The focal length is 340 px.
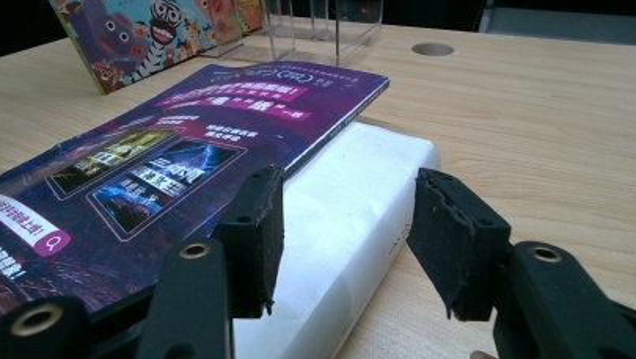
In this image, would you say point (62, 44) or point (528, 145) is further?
point (62, 44)

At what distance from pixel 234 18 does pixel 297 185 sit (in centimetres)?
34.4

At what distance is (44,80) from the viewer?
40.5 centimetres

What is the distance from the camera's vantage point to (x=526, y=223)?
0.188 meters

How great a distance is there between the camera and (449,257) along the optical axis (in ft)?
0.259

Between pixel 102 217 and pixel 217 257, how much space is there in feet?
0.336

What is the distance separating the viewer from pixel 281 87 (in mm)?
235

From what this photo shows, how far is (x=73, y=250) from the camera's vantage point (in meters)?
0.129

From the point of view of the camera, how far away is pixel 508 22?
157.7 cm

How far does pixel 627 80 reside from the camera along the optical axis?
32.0cm

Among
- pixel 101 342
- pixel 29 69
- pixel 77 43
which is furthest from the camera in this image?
pixel 29 69

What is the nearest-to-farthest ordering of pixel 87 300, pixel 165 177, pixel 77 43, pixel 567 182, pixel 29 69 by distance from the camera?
pixel 87 300 → pixel 165 177 → pixel 567 182 → pixel 77 43 → pixel 29 69

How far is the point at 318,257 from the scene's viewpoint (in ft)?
0.427

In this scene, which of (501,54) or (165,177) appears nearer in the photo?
(165,177)

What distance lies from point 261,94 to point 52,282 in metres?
0.153

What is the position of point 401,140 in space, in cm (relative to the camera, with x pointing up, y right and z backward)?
(2.2, 4.6, -18.8)

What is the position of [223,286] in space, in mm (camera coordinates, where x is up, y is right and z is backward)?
(-19, -17, -60)

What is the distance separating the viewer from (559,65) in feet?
1.171

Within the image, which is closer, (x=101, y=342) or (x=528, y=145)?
(x=101, y=342)

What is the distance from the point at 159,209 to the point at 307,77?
14.6 cm

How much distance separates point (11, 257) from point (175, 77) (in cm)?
30.2

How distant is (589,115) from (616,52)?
0.175 m

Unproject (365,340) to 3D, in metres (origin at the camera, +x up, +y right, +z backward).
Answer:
(-0.068, 0.020, -0.142)
